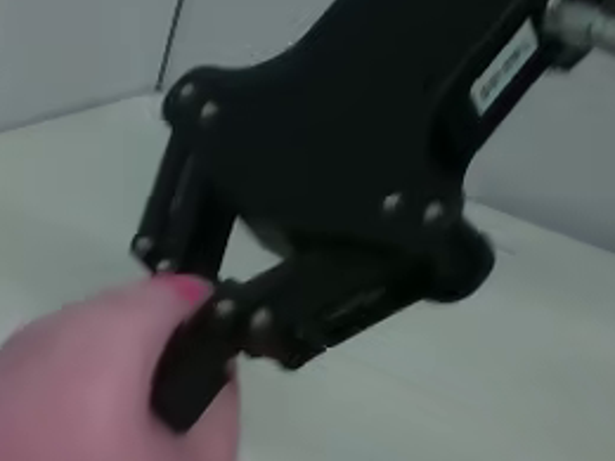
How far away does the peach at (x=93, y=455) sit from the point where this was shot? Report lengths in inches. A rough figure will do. 11 in.
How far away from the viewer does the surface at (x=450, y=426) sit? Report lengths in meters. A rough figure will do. 0.57 m.
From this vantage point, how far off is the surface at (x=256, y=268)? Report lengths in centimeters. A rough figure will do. 67 cm.
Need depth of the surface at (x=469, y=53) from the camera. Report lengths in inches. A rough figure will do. 12 in.
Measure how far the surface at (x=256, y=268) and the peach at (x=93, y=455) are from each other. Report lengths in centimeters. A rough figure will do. 40 cm.
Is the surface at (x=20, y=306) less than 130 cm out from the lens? Yes.
